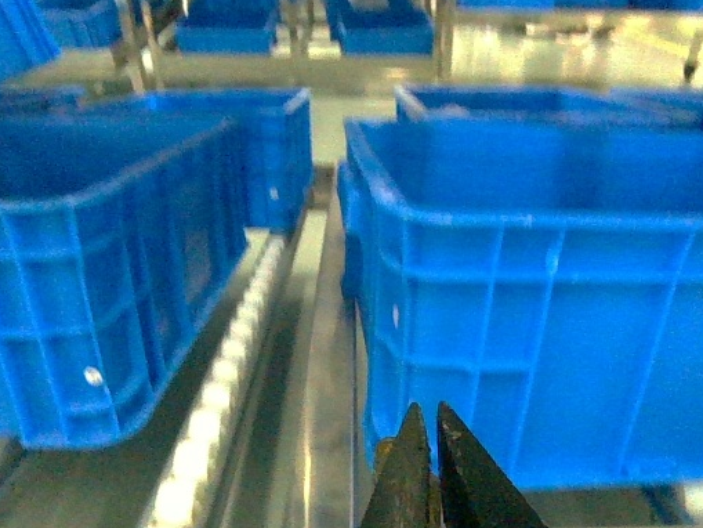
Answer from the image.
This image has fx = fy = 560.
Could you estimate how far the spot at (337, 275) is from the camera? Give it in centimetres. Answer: 56.8 centimetres.
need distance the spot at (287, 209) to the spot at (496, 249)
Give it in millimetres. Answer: 564 millimetres.
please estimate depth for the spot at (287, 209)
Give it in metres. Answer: 0.781 metres.
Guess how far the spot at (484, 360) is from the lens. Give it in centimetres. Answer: 26.8 centimetres.
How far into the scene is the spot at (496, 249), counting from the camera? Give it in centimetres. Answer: 24.1 centimetres.
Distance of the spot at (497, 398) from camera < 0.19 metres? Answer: Nope.
